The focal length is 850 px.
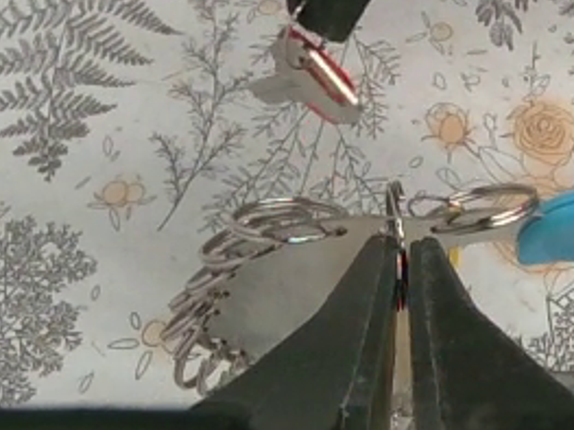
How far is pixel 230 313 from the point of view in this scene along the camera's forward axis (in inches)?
6.96

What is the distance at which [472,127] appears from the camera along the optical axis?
0.333 m

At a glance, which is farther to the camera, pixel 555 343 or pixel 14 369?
pixel 14 369

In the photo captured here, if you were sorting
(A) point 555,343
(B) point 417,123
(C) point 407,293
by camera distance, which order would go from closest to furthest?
(C) point 407,293, (A) point 555,343, (B) point 417,123

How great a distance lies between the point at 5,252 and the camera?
1.105ft

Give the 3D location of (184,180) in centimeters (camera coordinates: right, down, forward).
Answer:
(-3.9, -1.4, 34.0)

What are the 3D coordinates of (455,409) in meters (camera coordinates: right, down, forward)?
(0.015, 0.018, 0.077)

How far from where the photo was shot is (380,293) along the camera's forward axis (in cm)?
11.6

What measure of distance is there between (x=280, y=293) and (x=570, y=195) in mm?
59

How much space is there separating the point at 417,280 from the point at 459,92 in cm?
23.3

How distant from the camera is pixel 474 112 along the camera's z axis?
1.101 ft

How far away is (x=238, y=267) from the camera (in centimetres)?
16.7

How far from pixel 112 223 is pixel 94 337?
44 millimetres

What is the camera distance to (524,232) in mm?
156

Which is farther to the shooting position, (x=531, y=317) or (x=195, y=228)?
(x=195, y=228)

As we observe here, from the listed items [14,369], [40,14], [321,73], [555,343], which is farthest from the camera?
[40,14]

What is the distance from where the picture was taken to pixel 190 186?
338 mm

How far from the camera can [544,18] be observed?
350 mm

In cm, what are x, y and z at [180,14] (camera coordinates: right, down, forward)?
(-4.6, -8.8, 37.5)

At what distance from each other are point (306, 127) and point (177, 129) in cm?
5.2

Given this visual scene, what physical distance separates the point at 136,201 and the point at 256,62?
3.00 inches

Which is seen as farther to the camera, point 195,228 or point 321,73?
point 195,228

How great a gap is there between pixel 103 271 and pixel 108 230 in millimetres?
17
